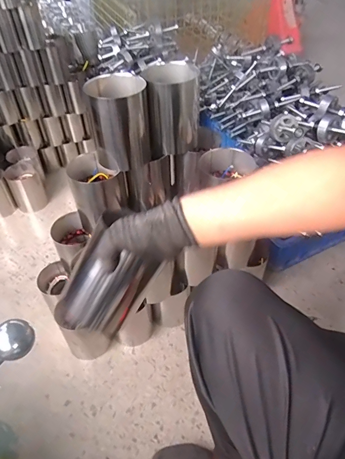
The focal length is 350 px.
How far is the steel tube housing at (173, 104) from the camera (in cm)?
78.0
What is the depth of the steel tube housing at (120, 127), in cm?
73.7
